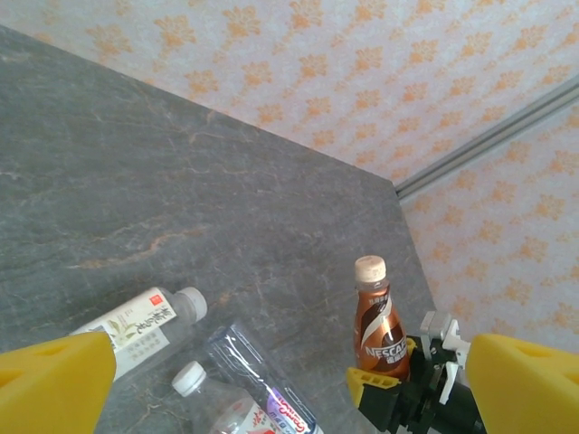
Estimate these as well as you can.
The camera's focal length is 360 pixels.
Would swinging the camera left bring the bottle near [381, 350] closer to the middle of the image?
no
If the robot turns its camera a little to the left, does the bottle near [381, 350] move toward the middle of the view?
no
